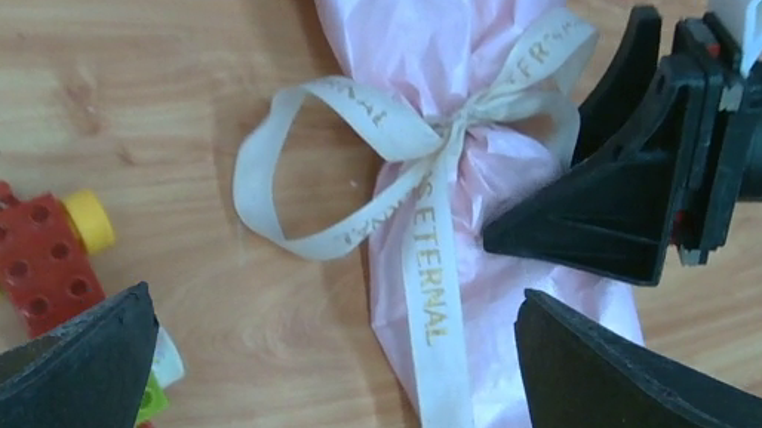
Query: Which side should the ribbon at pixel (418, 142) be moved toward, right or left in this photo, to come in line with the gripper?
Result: left
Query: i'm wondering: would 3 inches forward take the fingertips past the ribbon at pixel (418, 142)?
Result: no
